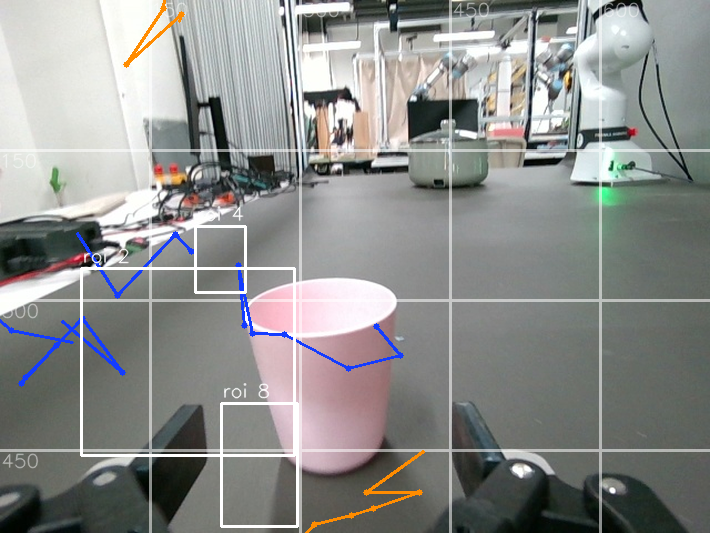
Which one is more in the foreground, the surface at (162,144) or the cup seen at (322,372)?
The cup seen at (322,372) is in front.
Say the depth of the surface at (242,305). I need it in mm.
Roughly 443 millimetres from the viewpoint.
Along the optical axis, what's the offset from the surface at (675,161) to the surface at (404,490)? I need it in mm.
My estimate is -906 millimetres.
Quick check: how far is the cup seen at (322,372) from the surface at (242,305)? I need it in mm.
Just about 276 millimetres.
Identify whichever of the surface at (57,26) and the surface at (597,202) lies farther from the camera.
The surface at (57,26) is farther.
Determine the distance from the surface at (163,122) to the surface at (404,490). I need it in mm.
About 2949 millimetres apart.
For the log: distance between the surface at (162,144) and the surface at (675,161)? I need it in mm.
Straight line: 2595 millimetres.
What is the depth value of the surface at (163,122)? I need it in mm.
2670 millimetres or so.
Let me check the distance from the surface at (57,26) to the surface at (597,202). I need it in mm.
2958 millimetres or so.
